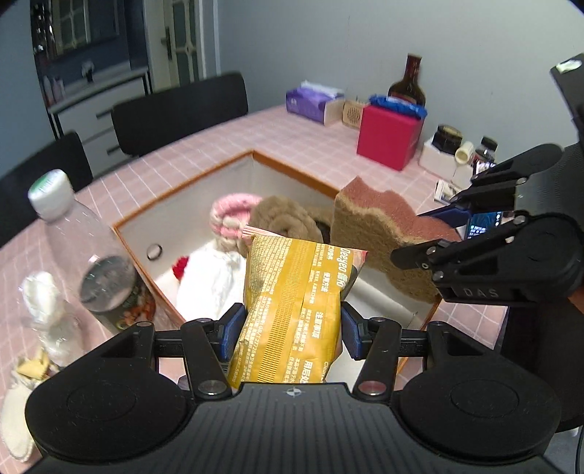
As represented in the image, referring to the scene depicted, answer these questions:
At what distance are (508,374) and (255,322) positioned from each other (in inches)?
3.98

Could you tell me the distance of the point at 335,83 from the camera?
2.245 ft

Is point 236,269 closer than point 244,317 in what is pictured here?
No

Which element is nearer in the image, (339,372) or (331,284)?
(331,284)

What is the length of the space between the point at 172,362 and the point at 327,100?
0.679m

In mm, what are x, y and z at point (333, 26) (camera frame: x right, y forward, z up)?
(105, 563, 588)

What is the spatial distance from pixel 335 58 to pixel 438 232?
0.675 metres

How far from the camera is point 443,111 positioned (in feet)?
1.683

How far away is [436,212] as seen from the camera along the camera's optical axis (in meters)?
0.186

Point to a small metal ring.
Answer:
[154,251]

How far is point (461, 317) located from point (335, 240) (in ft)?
0.737

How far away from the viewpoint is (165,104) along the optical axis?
1.997 ft

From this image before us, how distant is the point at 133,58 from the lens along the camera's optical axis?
1494 millimetres

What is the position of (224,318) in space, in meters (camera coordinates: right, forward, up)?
(-0.031, 0.115, -0.034)

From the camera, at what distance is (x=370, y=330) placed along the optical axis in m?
0.102

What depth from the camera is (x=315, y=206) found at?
32.4 cm

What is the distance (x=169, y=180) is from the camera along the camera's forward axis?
486 mm

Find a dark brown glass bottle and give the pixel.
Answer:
[409,84]
